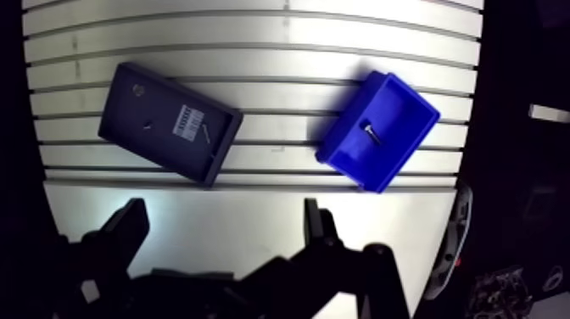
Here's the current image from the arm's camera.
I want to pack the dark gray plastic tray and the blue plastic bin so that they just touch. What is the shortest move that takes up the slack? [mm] Roughly 121 millimeters
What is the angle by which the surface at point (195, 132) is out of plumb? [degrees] Roughly 88°
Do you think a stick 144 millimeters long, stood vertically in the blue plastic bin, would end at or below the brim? No
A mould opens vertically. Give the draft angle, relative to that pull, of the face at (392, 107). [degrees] Roughly 87°
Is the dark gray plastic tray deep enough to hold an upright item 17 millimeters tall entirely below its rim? Yes
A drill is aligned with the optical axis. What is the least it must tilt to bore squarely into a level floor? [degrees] Roughly 20°
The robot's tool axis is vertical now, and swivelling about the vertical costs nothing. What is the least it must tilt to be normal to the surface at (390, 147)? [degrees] Roughly 79°
